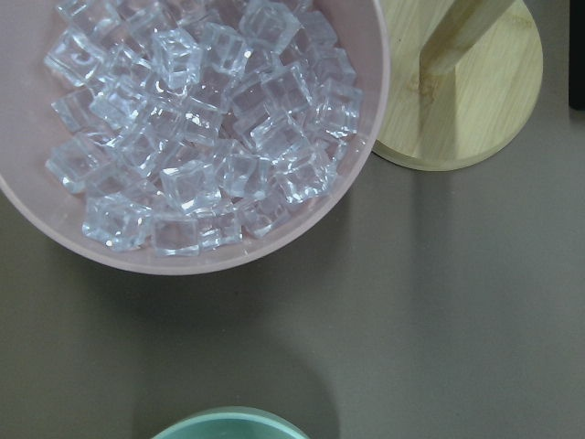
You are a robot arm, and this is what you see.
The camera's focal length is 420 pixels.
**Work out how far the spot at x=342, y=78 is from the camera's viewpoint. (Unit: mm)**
239 millimeters

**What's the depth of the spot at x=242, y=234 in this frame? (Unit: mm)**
228 millimeters

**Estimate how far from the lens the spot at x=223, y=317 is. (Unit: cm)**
28.9 centimeters

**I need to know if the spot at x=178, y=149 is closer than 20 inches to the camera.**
yes

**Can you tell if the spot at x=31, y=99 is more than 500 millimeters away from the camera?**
no

